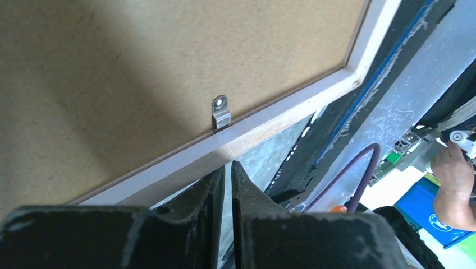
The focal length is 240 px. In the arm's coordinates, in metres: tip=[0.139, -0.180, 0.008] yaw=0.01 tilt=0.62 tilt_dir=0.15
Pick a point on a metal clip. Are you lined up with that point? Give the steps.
Metal clip: pixel (220, 113)
Going straight down, the gripper lands at: (227, 164)
Offset right in the image ≈ -0.006 m
Offset up in the image ≈ 0.046 m
Image right, in the arm's axes = (cos(yaw), sin(yaw)) = (cos(0.01), sin(0.01)) = (1.000, 0.010)
Image up, in the arm's axes = (-sin(yaw), cos(yaw)) = (-0.010, 1.000)
Move = offset right × image right + offset up × image up = -0.006 × (1.000, 0.010) + 0.046 × (-0.010, 1.000) = (-0.006, 0.046) m
New position = tip + move = (0.139, -0.180) + (-0.006, 0.046) = (0.133, -0.134) m
Length of the move = √((-0.006)² + 0.046²) = 0.046 m
Lined up (within 0.02 m)? 0.046 ≥ 0.02, so no
